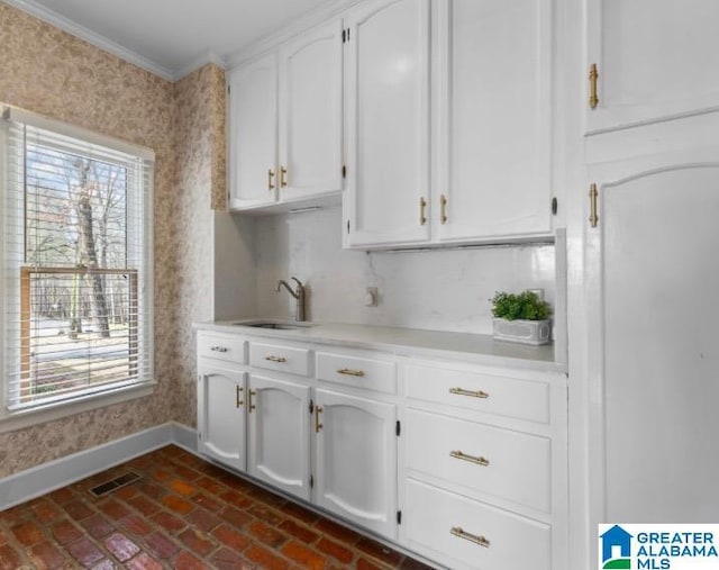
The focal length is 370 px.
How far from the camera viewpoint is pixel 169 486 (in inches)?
86.7

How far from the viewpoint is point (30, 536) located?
176 cm

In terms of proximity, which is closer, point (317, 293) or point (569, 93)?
point (569, 93)

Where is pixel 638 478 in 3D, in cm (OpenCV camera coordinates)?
(81, 56, 108)

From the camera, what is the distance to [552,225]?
1461mm

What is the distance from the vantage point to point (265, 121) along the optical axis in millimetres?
2422

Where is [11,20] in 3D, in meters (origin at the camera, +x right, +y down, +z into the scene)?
(-1.88, -1.43, 2.02)

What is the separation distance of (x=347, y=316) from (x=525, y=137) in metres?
1.46

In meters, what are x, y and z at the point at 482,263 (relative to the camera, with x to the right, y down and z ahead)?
(0.65, -0.11, 1.98)

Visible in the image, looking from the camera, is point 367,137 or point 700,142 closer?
point 700,142

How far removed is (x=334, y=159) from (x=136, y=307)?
1.76 m

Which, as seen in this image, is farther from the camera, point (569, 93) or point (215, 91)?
point (215, 91)

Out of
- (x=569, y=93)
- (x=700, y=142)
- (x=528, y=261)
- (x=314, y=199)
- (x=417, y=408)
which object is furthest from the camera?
(x=314, y=199)

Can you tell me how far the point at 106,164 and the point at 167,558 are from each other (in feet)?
7.53

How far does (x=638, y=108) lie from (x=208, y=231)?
242cm

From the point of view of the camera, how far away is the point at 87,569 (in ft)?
5.14

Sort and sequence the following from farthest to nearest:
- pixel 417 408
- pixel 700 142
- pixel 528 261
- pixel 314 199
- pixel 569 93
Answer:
1. pixel 314 199
2. pixel 528 261
3. pixel 417 408
4. pixel 569 93
5. pixel 700 142

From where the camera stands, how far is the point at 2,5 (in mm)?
1985

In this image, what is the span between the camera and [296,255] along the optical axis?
2.71 metres

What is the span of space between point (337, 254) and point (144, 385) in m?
1.66

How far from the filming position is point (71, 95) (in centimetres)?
227

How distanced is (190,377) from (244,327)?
87 centimetres

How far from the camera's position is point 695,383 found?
3.27ft
